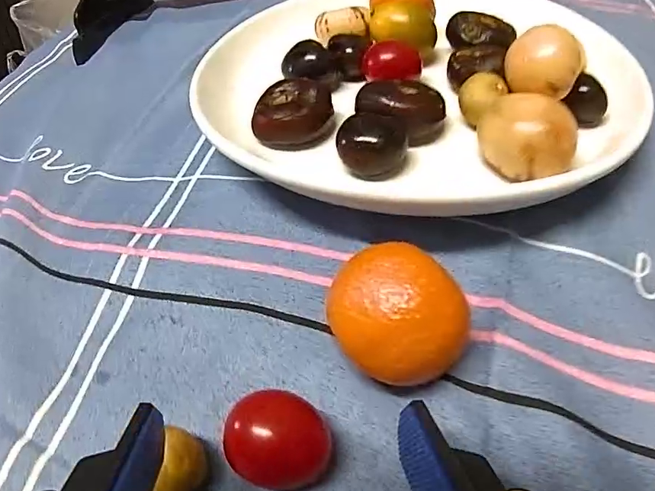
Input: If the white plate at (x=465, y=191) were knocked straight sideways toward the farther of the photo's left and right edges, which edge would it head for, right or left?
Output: left
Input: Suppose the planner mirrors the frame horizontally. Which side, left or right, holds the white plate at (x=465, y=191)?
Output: left
